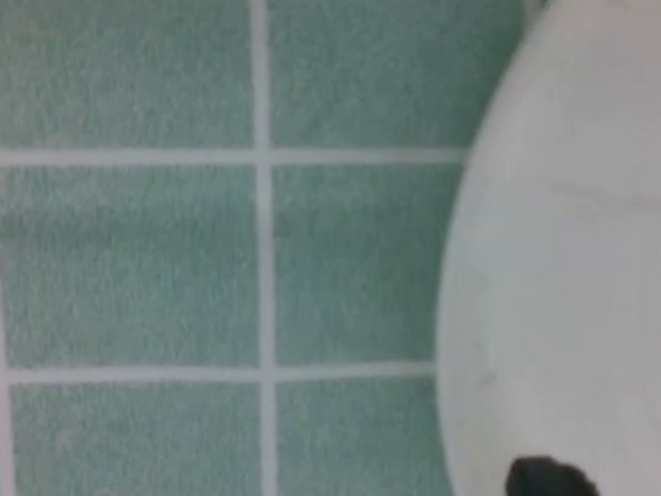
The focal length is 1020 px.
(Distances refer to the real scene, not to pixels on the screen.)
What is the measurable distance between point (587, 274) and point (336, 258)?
0.177 feet

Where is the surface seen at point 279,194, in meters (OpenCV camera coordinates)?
(-0.010, -0.011, 0.205)

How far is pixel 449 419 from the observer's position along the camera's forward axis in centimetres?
20.7

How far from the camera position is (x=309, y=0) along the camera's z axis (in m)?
0.20

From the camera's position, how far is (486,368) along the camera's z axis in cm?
21.3

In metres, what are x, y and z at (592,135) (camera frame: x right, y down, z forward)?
(0.054, -0.023, 0.211)

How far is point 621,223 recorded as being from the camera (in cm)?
21.6

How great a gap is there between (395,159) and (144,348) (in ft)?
0.21

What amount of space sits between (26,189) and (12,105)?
16 mm

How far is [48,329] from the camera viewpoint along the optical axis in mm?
204

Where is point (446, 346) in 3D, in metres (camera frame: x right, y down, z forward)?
(0.024, 0.020, 0.209)

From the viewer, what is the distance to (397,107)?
0.21m

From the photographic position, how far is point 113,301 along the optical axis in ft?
0.67

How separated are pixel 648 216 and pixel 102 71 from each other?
115mm

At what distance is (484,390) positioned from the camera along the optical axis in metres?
0.21

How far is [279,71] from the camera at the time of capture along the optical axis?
20.4 cm

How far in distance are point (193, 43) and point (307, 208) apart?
3.9 cm

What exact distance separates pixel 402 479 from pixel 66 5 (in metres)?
0.12
